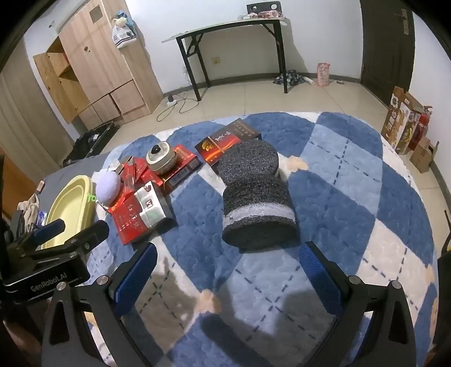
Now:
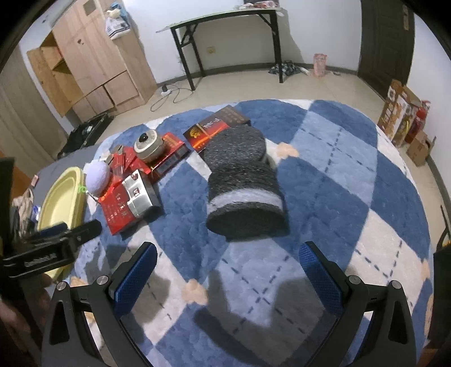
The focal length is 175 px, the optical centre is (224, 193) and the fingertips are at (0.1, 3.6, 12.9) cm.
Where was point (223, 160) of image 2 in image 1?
[237, 174]
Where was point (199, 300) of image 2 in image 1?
[213, 309]
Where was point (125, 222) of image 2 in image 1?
[137, 233]
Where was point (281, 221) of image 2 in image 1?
[293, 232]
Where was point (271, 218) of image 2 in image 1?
[284, 230]
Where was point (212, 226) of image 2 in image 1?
[228, 238]
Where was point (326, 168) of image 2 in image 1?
[335, 180]
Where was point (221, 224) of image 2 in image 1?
[237, 236]
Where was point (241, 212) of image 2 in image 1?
[257, 225]
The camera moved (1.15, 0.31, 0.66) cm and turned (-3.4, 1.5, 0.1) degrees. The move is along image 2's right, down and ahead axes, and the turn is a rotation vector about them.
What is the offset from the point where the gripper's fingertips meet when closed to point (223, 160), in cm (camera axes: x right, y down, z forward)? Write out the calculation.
Match in image 1: (237, 174)
Lens distortion: small
Corrected for the turn = (237, 174) rotated by (3.4, -1.5, -0.1) degrees = (232, 163)
Disparity in x = 232 - 223 = 9 px, too small to triangulate
Depth by eye: about 20.2 cm
Right of the camera = (x - centre x) * depth / focal length = (223 - 224) * 20.2 / 175 = -0.1 cm
Down from the camera = (y - centre y) * depth / focal length = (160 - 193) * 20.2 / 175 = -3.8 cm
Offset = (right, down, depth) - fingertips = (-0.1, -3.8, 20.2) - (0.1, 3.6, 12.9) = (-0.2, -7.4, 7.3) cm
Between the fingers? no
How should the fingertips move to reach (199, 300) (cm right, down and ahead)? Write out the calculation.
Match in image 1: (213, 309)
Lens distortion: too large to triangulate
Depth by eye: about 18.4 cm
Right of the camera: about -3.0 cm
Down from the camera: about 13.1 cm
Offset = (right, down, depth) - fingertips = (-3.0, 13.1, 18.4) - (0.1, 3.6, 12.9) = (-3.1, 9.5, 5.5) cm
Between the fingers? no
